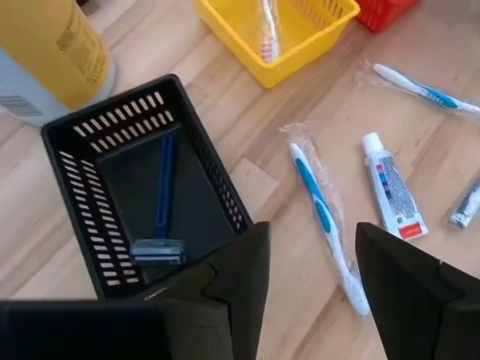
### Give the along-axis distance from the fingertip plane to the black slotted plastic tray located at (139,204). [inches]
6.4 in or so.

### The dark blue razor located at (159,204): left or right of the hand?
Hmm, left.

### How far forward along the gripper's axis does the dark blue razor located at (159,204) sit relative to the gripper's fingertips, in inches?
Around 6.2 in forward.

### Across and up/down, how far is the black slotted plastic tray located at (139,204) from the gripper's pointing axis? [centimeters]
The in-plane displacement from the gripper axis to the black slotted plastic tray located at (139,204) amounts to 13.9 cm to the left and 5.9 cm down.

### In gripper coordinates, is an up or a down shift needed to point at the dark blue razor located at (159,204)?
In the tool frame, pointing straight at the dark blue razor located at (159,204) requires the gripper to move down.

